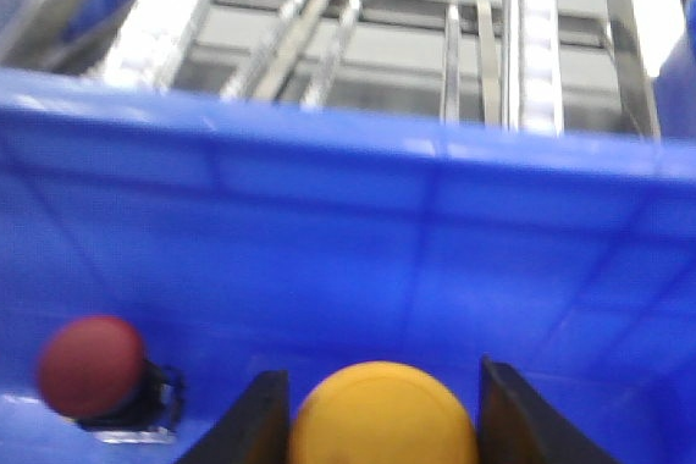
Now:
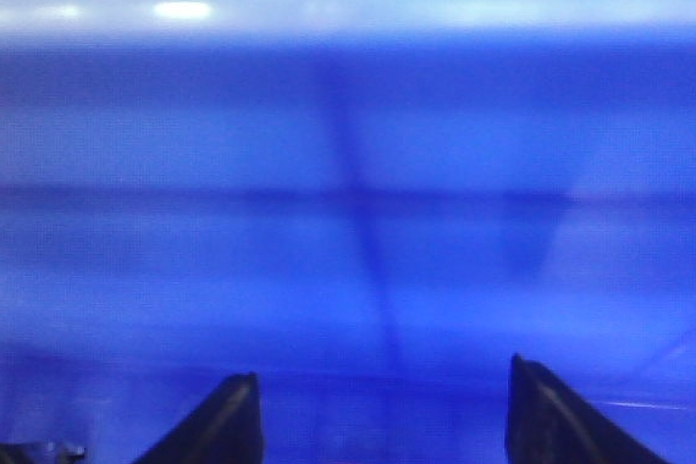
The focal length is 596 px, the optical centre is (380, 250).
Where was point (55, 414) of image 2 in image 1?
[165, 358]
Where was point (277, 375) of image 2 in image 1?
[319, 343]
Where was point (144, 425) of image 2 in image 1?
[227, 369]
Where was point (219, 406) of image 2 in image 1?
on the gripper
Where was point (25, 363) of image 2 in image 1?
[146, 324]
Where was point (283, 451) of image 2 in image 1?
hidden
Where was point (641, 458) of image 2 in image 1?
on the gripper
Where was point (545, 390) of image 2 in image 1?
on the gripper
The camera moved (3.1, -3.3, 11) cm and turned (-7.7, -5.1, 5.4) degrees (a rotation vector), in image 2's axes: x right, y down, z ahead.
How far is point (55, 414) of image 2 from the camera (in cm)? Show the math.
In image 1: (165, 358)
Lens distortion: small
Corrected for the turn = (165, 358) rotated by (7.7, 5.1, -5.4) degrees = (233, 291)
Shift in x = 233 - 55 = 178 px
Pixels from centre = 233 - 380 = -147 px
Depth = (focal length * move right - pixels from centre * move ahead) / shift = (596 * 3.1 - (-147) * 11) / 178 = (1847.6 - (-1617)) / 178 = 3464.6 / 178 = 19.5 cm
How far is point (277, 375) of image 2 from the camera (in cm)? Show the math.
In image 1: (319, 343)
Lens distortion: small
Corrected for the turn = (319, 343) rotated by (7.7, 5.1, -5.4) degrees = (378, 265)
Shift in y = 265 - 375 = -110 px
Pixels from centre = 265 - 250 = 15 px
Depth = (focal length * move down - pixels from centre * move ahead) / shift = (596 * (-3.3) - 15 * 11) / (-110) = (-1966.8 - 165) / (-110) = -2131.8 / (-110) = 19.4 cm
